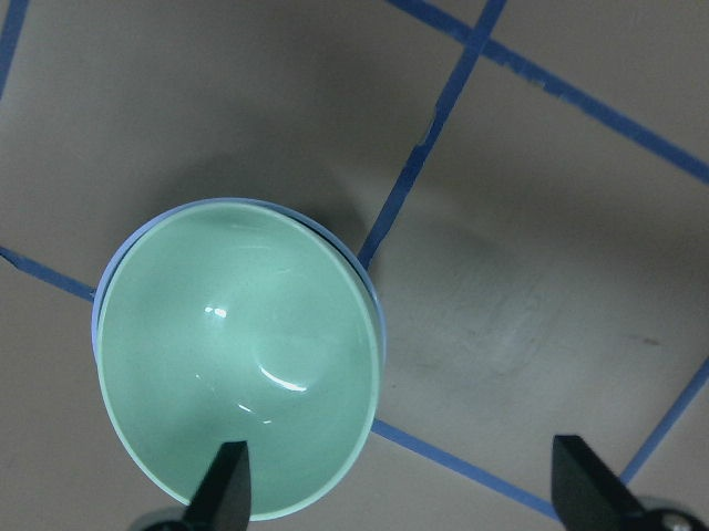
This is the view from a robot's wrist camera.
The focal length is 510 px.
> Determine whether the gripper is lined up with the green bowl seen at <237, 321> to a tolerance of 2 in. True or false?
False.
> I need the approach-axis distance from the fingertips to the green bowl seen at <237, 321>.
0.17 m.
